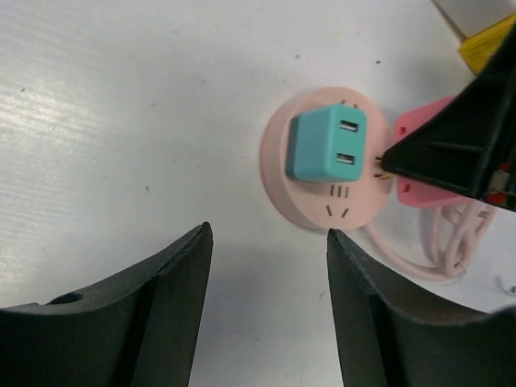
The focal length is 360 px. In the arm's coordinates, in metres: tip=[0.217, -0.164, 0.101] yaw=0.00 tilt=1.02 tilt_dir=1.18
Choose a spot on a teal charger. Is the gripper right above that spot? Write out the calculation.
Teal charger: at (323, 143)
Where the gripper would land: (198, 222)
Gap right in the image ≈ 0.047 m
Gap up in the image ≈ 0.045 m
Image right, in the arm's axes = (cos(yaw), sin(yaw)) = (cos(0.00), sin(0.00)) = (1.000, 0.000)
Image up, in the arm's axes = (-sin(yaw), cos(yaw)) = (0.000, 1.000)
Move = gap right × image right + gap up × image up = 0.047 × (1.000, 0.000) + 0.045 × (0.000, 1.000) = (0.047, 0.045) m
Target = tip + move = (0.217, -0.164) + (0.047, 0.045) = (0.264, -0.119) m
Length of the move = √(0.047² + 0.045²) = 0.065 m
Lined up (within 0.02 m)? 0.065 ≥ 0.02, so no
